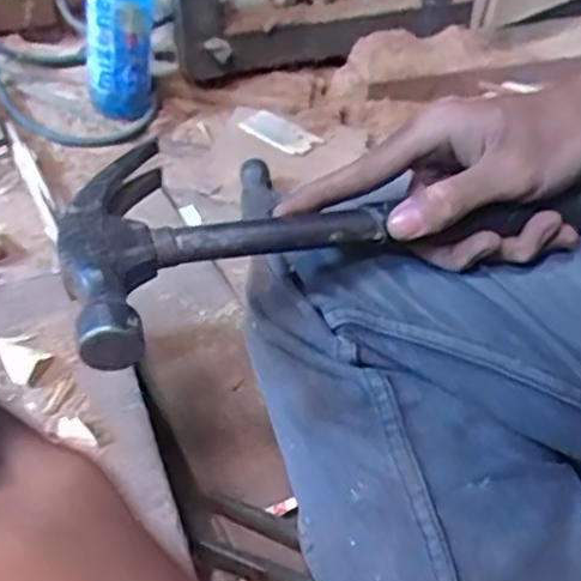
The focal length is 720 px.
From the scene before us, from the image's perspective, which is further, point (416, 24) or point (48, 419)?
point (416, 24)

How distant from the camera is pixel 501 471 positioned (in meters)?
0.34

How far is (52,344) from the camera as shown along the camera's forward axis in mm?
448

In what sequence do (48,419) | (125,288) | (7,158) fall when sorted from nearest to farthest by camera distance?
(125,288)
(48,419)
(7,158)

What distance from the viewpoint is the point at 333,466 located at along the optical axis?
0.36 metres

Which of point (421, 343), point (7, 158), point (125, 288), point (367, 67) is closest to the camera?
point (125, 288)

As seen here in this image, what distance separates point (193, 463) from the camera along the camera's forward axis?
0.48 meters

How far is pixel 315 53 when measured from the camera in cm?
80.9

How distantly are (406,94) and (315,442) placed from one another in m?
0.53

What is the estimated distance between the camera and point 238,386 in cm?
53.0

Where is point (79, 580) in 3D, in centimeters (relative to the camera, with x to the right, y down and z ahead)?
(-3.9, 5.4, 12.8)

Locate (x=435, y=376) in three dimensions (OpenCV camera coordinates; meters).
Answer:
(0.073, 0.044, 0.358)

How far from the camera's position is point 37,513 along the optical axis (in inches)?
5.63

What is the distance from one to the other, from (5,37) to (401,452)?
0.67 m

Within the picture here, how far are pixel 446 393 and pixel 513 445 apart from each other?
0.142 ft

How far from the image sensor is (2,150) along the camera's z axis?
69.7cm

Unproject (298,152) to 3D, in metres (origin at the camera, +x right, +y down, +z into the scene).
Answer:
(0.009, -0.136, 0.754)

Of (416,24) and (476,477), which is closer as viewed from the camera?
(476,477)

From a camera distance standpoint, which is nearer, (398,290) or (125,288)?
(125,288)

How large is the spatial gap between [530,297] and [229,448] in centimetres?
23.4

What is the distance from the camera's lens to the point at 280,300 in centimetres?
38.9

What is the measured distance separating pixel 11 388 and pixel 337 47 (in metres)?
0.55

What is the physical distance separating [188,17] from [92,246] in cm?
48.1
